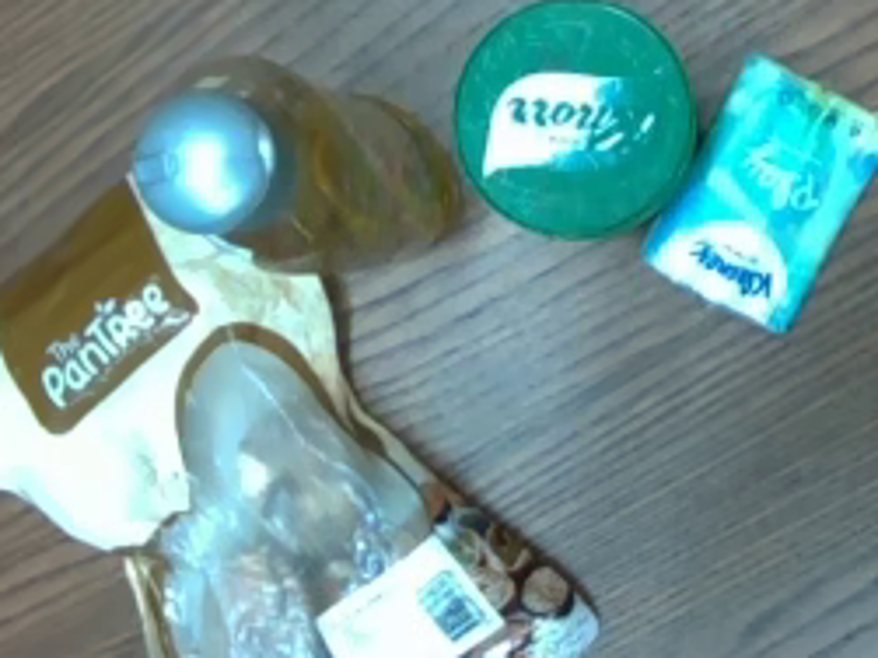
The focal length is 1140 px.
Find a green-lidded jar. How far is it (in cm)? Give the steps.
Position in the image: (578, 113)
Edge pixels: (456, 117), (694, 117)
Span in the image = 694 - 456 = 238 px
Real span ≈ 6.3 cm
Depth = focal length · real span / span in the image = 1140 · 6.3 / 238 = 30.2 cm
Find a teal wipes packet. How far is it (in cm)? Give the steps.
Position in the image: (739, 239)
Edge pixels: (710, 298), (825, 89)
Span in the image = √((825 - 710)² + (298 - 89)²) = 239 px
Real span ≈ 7.3 cm
Depth = focal length · real span / span in the image = 1140 · 7.3 / 239 = 34.8 cm
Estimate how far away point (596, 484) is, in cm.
38.5
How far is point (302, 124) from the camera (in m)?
0.25
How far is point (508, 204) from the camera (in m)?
0.31
